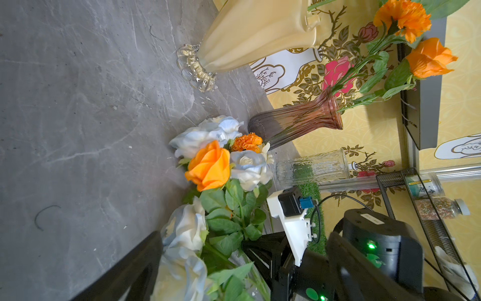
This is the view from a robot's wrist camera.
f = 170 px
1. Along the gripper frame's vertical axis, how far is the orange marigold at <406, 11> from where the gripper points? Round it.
It's 0.14 m up.
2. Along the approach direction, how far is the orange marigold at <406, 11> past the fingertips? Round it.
Approximately 0.23 m.
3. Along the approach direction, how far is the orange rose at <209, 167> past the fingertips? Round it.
Approximately 0.12 m.
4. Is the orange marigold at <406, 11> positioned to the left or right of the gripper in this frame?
Right, I think.
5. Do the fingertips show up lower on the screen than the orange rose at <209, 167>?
Yes.
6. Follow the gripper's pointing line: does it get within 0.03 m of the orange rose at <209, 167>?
no
